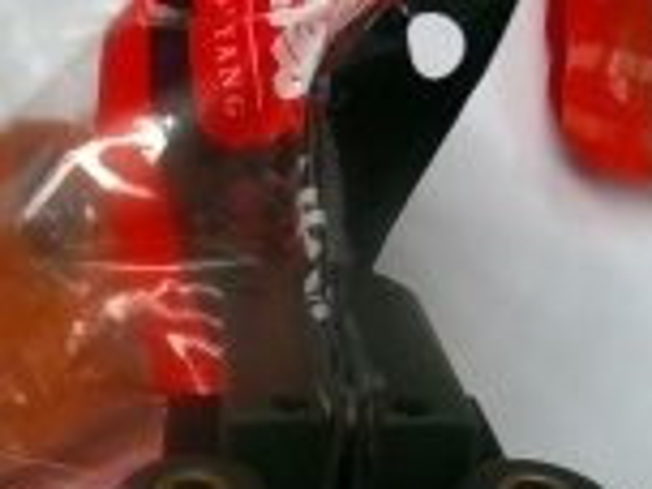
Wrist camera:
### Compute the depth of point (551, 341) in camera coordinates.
19.2 centimetres

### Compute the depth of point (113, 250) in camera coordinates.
12.3 centimetres

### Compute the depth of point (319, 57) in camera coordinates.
11.9 centimetres

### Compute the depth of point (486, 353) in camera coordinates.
18.8 centimetres

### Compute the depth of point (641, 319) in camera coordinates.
19.7 centimetres

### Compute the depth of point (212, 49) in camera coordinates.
12.2 centimetres

